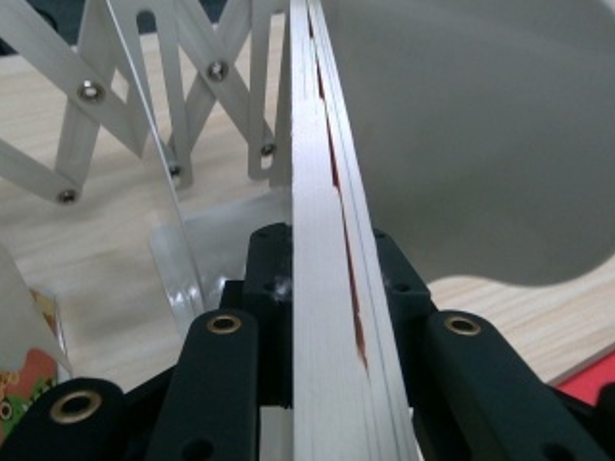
The spot at column 216, row 206 — depth in cm? Digits only. 24.3
What is the Euclidean distance between the spot at column 229, row 185 and the spot at column 562, row 104 in cm? Digits only. 20.1
Given the spot at column 33, row 196 and the spot at column 425, row 335, return the one farther from the camera. spot at column 33, row 196
I'd like the distance from the camera to the spot at column 277, row 354. Report lengths in cm. Digits only. 7.9
